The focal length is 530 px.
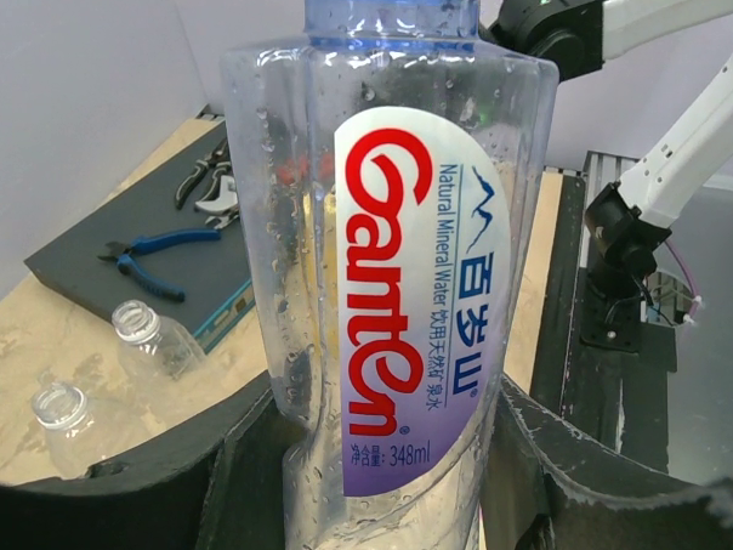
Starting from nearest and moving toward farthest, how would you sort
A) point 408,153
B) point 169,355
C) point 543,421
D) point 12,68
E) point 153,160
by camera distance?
point 408,153 < point 543,421 < point 169,355 < point 12,68 < point 153,160

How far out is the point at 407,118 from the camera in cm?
6.9

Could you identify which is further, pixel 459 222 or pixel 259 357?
pixel 259 357

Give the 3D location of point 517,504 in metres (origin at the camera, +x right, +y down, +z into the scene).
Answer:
(0.024, 0.037, 0.081)

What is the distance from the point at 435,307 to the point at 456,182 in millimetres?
19

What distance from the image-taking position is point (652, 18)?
14.51 inches

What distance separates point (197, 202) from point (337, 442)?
68.1cm

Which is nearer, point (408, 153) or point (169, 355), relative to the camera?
point (408, 153)

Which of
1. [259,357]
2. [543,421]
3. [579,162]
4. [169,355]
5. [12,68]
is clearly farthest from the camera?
[579,162]

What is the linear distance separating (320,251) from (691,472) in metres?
0.573

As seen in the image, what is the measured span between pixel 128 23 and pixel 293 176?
936 mm

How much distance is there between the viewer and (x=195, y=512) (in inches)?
2.75

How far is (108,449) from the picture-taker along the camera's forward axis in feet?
1.354

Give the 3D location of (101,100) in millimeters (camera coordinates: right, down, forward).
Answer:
(-402, -266, 838)

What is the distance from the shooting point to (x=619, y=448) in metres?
0.520

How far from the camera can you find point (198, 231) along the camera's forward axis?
2.373ft

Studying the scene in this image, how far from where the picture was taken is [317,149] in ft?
0.242

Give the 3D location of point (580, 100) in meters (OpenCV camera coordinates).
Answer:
(0.341, -0.278, 0.803)

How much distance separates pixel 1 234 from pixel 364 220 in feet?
2.674

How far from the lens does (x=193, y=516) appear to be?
0.069 metres

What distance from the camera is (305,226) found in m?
0.079

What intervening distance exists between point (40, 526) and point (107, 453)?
1.367 ft
